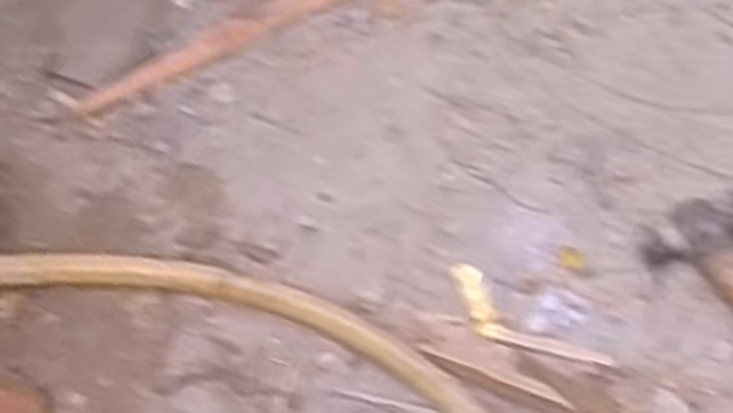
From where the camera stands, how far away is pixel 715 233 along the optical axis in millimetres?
843

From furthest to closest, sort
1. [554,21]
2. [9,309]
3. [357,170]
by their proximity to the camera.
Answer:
[554,21], [357,170], [9,309]

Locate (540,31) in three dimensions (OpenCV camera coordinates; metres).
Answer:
(0.138, -0.140, 0.965)

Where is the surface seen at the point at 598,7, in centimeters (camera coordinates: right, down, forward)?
(18.7, -16.1, 97.9)

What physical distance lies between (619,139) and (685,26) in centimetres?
12.9

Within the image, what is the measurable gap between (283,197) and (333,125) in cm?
7.6

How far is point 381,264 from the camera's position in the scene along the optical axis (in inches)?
33.01

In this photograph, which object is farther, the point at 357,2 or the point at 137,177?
the point at 357,2

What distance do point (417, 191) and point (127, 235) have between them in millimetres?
211

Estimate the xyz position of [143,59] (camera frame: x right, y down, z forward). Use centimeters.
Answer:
(-17.6, -11.6, 92.8)

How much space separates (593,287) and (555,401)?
92 mm

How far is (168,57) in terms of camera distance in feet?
3.049

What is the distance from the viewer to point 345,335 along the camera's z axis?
80.1cm

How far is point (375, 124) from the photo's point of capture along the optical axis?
0.904 meters

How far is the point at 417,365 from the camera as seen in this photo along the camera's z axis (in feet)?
2.593

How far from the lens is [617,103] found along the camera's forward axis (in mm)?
927

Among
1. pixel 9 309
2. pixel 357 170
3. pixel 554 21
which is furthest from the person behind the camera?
pixel 554 21

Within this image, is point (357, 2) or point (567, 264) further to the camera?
point (357, 2)

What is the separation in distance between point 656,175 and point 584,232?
7.7cm

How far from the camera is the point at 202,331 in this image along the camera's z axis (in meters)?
0.798

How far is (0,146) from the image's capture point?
871 millimetres

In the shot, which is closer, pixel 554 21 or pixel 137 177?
pixel 137 177

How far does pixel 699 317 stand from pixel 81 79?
480mm
